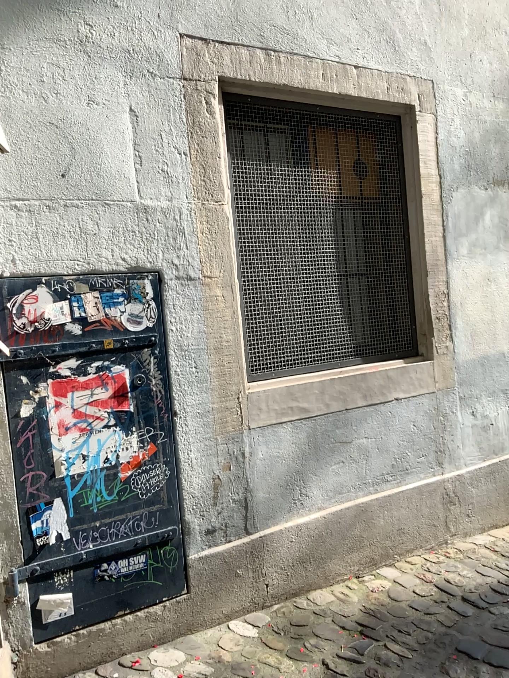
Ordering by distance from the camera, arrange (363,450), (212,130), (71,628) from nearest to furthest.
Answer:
(71,628) → (212,130) → (363,450)

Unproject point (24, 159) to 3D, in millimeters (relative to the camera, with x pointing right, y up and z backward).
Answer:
(-793, 610, -1938)

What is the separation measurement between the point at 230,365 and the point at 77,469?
71 cm

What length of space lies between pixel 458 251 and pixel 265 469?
161 centimetres

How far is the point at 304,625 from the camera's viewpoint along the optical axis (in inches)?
87.5

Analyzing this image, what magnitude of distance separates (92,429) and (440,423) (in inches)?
70.6

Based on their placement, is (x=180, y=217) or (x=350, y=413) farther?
(x=350, y=413)

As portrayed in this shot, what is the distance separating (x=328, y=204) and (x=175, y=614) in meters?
1.95

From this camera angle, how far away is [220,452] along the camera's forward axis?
2.30 m

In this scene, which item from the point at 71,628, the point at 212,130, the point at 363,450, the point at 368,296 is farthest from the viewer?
the point at 368,296

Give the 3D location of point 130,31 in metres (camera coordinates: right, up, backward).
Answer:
(-0.47, 1.14, -2.12)

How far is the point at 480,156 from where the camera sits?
313cm

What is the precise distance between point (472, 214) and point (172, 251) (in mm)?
1770

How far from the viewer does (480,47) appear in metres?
3.15

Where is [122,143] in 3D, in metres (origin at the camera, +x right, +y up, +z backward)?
(-0.50, 0.72, -2.11)

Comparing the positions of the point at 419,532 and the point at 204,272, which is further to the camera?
the point at 419,532

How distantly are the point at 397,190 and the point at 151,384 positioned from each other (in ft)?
5.58

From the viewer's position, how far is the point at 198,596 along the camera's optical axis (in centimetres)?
224

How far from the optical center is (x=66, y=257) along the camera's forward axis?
6.60 feet

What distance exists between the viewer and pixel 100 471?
2.06 metres

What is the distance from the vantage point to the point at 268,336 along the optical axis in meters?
2.54

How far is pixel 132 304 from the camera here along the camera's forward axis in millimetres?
2125
